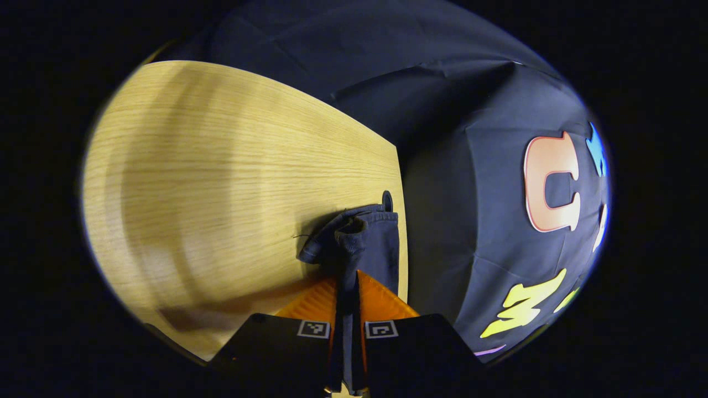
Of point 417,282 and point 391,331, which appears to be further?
point 417,282

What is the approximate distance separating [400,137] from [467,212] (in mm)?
290

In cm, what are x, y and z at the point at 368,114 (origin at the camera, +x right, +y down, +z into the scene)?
(4.6, -29.7, 46.7)

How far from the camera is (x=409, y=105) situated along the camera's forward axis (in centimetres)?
41.5

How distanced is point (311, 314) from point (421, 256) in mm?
443

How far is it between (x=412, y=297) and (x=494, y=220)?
0.35 metres

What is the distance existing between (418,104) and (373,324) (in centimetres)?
53.8

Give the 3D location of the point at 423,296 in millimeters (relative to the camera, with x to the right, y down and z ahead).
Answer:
(217, 330, 440)

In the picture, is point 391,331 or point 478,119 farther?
point 478,119

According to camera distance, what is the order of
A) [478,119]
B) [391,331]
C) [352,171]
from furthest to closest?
[478,119] > [352,171] > [391,331]

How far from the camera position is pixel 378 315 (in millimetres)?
76

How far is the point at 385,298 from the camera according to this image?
0.10m

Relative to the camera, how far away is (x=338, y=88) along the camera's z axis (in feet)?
1.45

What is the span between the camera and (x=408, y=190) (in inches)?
17.98

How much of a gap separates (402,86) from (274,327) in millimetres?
588

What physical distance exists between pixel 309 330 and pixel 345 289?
55 millimetres

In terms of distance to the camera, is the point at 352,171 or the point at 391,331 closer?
the point at 391,331

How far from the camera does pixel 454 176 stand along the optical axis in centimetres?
38.6

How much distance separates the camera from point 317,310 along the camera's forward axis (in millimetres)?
78

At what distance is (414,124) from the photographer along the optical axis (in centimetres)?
42.5

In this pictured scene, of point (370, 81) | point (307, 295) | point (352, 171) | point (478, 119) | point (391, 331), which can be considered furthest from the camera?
point (370, 81)

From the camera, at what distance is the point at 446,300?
40.0 centimetres

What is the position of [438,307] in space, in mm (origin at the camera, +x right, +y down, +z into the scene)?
(269, 376, 411)
